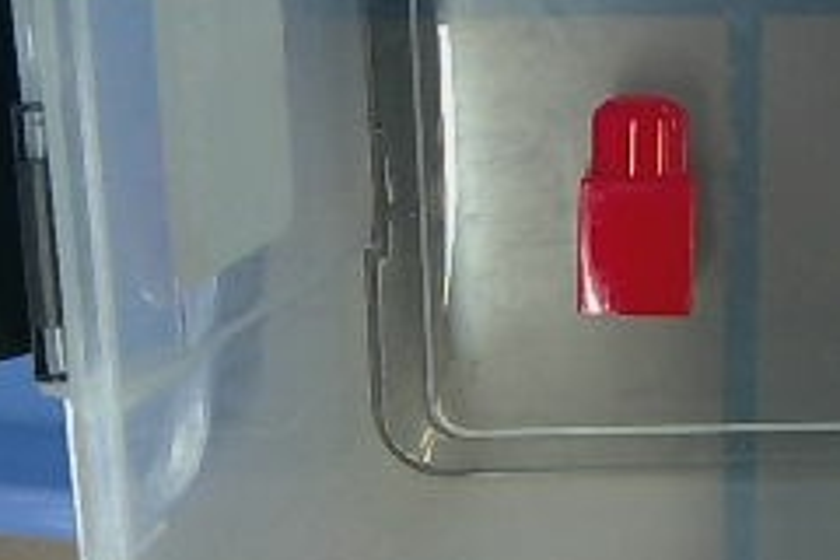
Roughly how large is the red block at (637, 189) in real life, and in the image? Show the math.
True size ≈ 6.0 cm
Edges: (637, 96), (637, 313)
Size in the image = 313 - 96 = 217 px
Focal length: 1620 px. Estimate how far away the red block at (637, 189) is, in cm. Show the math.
Distance = focal length × true size / size in the image = 1620 × 6.0 / 217 = 44.8 cm
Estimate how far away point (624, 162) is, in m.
0.437
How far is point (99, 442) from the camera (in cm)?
31.1
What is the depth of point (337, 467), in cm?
44.8
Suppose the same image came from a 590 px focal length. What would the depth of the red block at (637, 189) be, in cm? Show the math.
Distance = focal length × true size / size in the image = 590 × 6.0 / 217 = 16.3 cm
